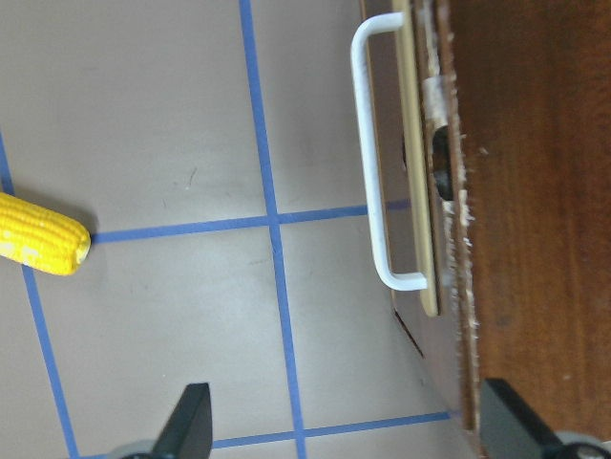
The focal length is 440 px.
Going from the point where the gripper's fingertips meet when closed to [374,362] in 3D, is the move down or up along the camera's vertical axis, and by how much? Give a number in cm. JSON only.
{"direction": "down", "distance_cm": 8.3}

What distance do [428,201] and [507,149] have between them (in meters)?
0.058

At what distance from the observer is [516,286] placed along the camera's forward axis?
231mm

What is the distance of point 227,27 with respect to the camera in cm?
39.7

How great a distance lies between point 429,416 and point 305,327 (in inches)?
6.86

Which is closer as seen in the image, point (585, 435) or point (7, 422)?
point (585, 435)

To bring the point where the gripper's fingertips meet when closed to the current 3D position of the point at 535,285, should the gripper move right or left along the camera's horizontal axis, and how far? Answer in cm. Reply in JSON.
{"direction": "right", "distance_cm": 10.6}

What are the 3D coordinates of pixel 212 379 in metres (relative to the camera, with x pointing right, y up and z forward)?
(-0.101, -0.156, 0.468)

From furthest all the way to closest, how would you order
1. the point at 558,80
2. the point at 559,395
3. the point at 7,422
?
the point at 7,422 → the point at 559,395 → the point at 558,80

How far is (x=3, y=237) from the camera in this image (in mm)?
377

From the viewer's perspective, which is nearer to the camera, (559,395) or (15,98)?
(559,395)

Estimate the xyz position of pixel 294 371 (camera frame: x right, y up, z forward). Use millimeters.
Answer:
(-14, -149, 471)

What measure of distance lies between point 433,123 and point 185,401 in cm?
18.0

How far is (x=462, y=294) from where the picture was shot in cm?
23.7

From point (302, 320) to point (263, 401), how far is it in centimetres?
10.0

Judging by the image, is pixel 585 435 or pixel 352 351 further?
pixel 352 351

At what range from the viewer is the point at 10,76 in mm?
396

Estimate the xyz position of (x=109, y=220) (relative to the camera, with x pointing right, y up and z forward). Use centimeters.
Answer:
(-19.2, 1.1, 42.8)

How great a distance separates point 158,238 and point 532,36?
35.3cm

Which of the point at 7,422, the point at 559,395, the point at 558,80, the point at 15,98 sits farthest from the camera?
the point at 7,422

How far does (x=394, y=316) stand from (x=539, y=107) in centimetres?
28.4

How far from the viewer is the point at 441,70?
21.5 cm

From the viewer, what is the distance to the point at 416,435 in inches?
19.46

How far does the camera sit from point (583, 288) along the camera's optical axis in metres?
0.234

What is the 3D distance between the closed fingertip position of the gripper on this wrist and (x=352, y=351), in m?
0.318

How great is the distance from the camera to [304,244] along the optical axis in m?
0.442

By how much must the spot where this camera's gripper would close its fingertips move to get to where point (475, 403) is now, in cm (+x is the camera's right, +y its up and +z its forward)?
(8.2, -3.9, 8.8)
